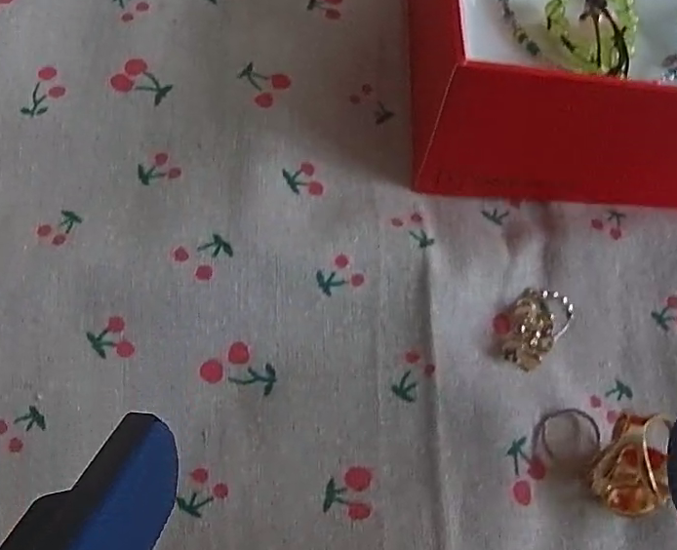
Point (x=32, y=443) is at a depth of 16.4cm.
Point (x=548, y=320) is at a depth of 19.0cm.
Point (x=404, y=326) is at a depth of 18.4cm.
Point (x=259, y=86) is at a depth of 20.2cm.
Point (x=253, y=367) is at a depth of 17.7cm.
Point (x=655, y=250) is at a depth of 19.9cm.
